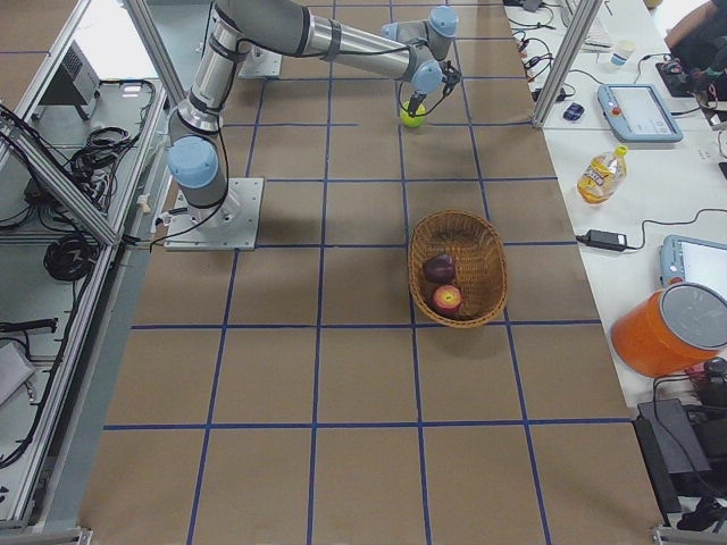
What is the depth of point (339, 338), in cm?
104.4
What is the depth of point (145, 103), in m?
2.448
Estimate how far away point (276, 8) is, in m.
0.789
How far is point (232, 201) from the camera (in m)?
1.160
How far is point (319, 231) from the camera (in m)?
1.205
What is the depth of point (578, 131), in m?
1.506
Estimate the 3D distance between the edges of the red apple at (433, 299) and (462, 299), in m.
0.071
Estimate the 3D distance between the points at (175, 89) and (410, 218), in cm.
80.9
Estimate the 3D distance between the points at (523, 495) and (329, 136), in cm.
113.6
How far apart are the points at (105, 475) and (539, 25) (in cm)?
220.8
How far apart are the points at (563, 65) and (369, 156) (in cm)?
62.1
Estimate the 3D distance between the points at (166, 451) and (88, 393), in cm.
114.3
